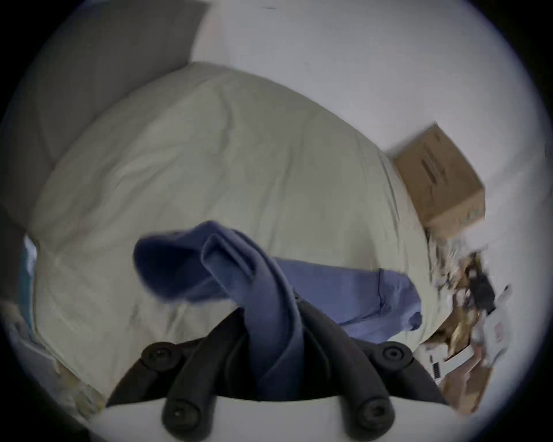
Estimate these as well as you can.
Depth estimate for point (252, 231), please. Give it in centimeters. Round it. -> 27 centimeters
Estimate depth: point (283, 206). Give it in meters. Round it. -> 0.32 meters
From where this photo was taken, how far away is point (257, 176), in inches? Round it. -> 13 inches
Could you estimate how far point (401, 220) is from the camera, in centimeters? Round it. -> 57 centimeters
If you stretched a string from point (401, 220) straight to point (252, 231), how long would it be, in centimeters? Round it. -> 64 centimeters
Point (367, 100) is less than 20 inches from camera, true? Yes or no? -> No
